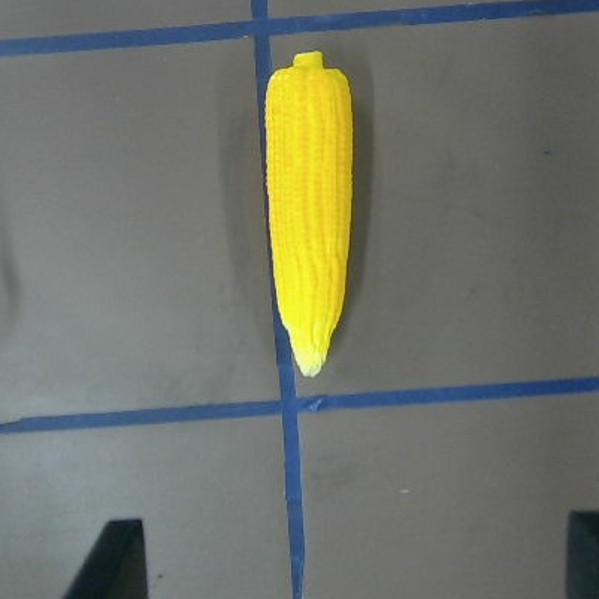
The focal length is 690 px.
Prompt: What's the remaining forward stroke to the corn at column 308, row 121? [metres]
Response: The gripper's remaining advance to be level with the corn at column 308, row 121 is 0.239 metres.

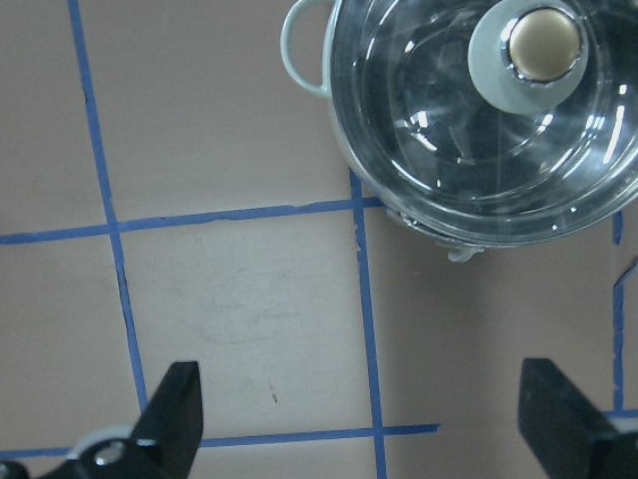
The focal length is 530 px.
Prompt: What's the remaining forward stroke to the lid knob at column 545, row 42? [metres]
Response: The gripper's remaining advance to be level with the lid knob at column 545, row 42 is 0.156 metres.

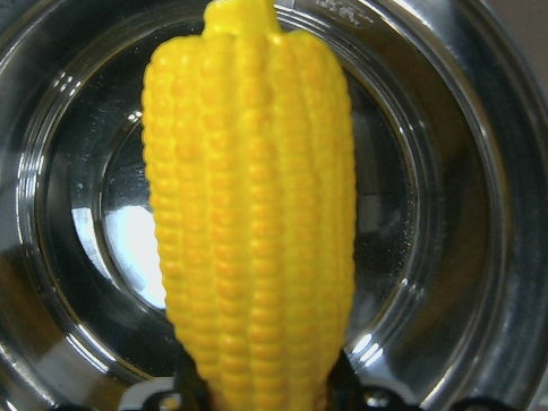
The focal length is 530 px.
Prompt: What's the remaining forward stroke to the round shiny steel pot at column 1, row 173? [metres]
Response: The gripper's remaining advance to be level with the round shiny steel pot at column 1, row 173 is 0.082 metres.

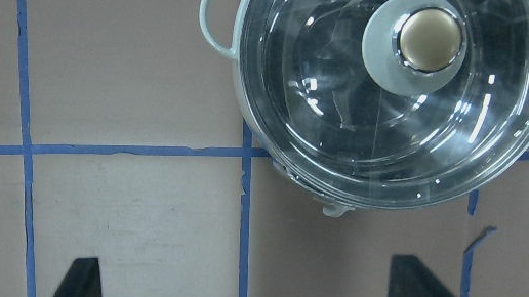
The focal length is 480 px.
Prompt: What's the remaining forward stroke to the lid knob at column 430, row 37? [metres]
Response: The gripper's remaining advance to be level with the lid knob at column 430, row 37 is 0.161 metres.

